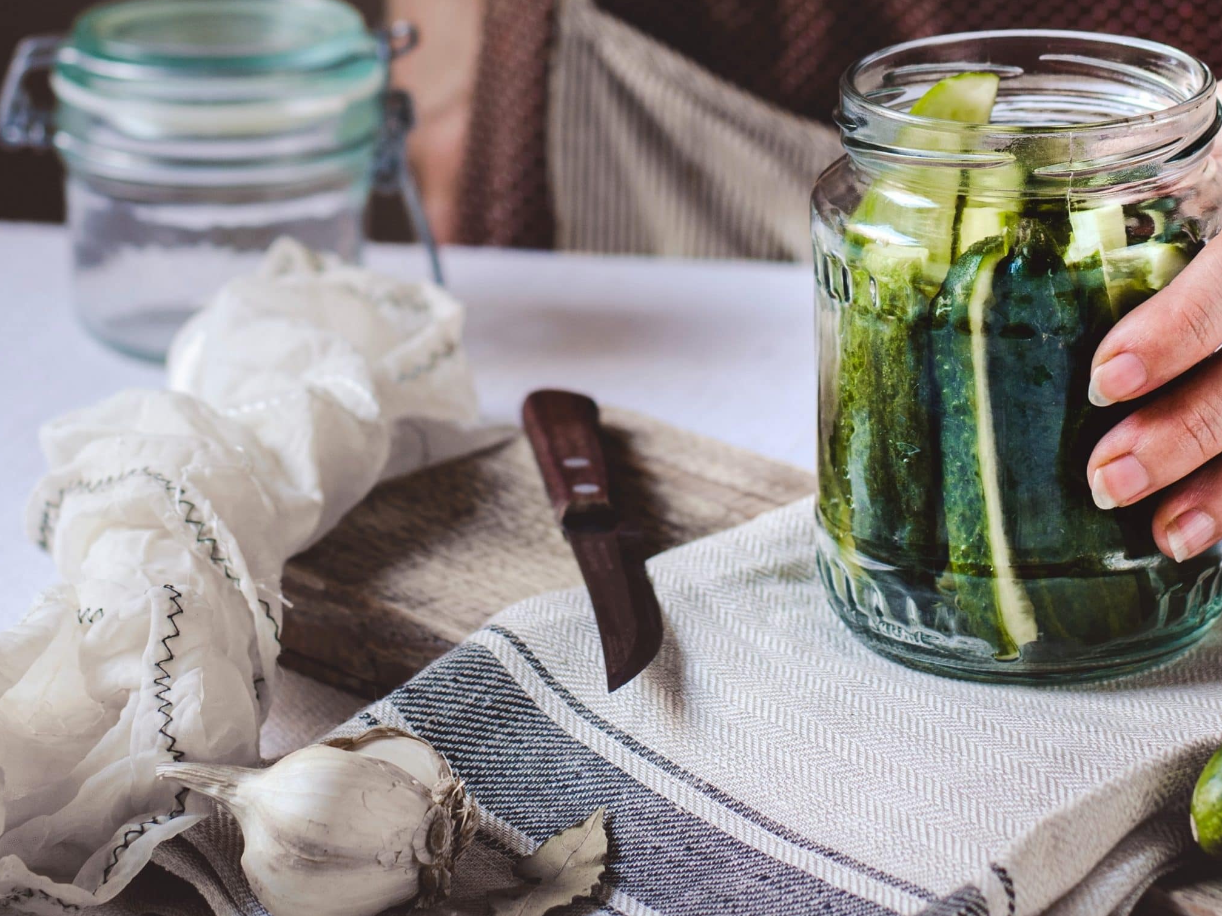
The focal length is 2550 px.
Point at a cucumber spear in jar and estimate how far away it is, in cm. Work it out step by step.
Position in the image: (896, 347)
Edges: (868, 557), (933, 86)
Size in pixels = √((933 − 868)² + (557 − 86)²) = 475 px
Physical size ≈ 10.2 cm
Depth = focal length × physical size ÷ size in pixels = 2550 × 10.2 ÷ 475 = 54.8 cm
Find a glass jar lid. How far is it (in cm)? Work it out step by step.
Position in the image: (219, 60)
Edges: (54, 66), (384, 54)
Size in pixels = √((384 − 54)² + (66 − 54)²) = 330 px
Physical size ≈ 10.6 cm
Depth = focal length × physical size ÷ size in pixels = 2550 × 10.6 ÷ 330 = 81.9 cm
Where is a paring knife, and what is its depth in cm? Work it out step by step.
Position in the image: (595, 529)
Edges: (548, 389), (641, 668)
Size in pixels = √((641 − 548)² + (668 − 389)²) = 294 px
Physical size ≈ 7.5 cm
Depth = focal length × physical size ÷ size in pixels = 2550 × 7.5 ÷ 294 = 65.1 cm
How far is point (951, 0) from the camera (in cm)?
100.2
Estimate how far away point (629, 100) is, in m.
1.08
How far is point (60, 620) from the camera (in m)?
0.57
